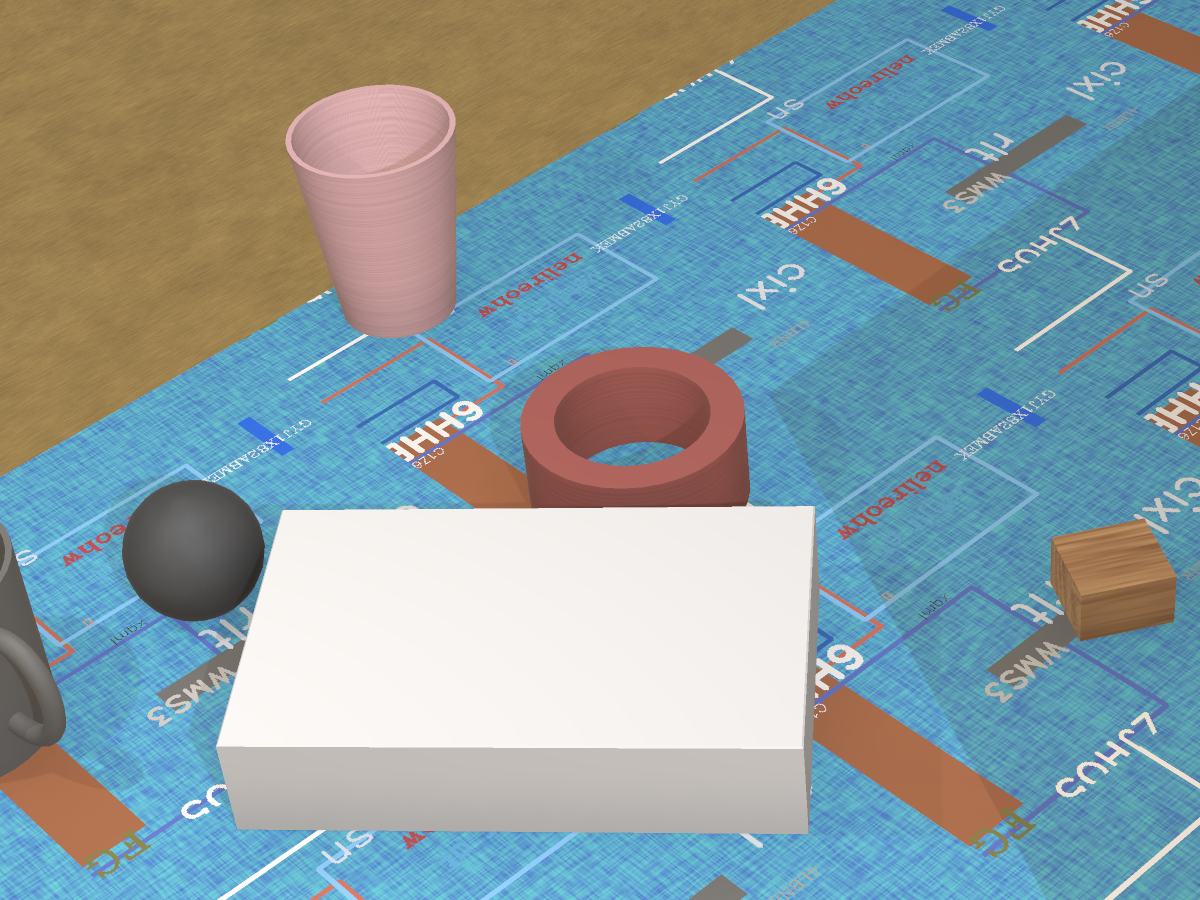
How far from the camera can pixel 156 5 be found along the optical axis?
141.58 inches

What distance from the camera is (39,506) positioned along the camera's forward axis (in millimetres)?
1346

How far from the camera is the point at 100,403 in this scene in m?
2.919

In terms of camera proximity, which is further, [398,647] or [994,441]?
[994,441]

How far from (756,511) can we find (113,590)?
12.60 inches

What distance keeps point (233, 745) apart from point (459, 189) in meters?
2.102

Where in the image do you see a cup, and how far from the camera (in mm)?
(383,213), 1366 mm

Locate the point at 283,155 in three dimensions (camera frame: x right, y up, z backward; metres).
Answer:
(-0.390, 0.363, -3.276)

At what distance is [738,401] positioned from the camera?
4.211 ft

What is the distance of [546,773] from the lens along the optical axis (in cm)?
111.9

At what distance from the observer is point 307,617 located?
46.61 inches

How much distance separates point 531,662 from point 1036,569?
10.02 inches

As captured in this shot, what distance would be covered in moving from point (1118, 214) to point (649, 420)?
0.309 metres

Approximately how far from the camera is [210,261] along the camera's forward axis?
10.212 ft

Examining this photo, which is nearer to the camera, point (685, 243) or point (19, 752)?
point (19, 752)

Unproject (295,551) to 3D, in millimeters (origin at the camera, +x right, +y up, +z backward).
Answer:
(-140, -47, -1219)

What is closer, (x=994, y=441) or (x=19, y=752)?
(x=19, y=752)

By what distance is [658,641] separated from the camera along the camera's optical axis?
3.778 ft
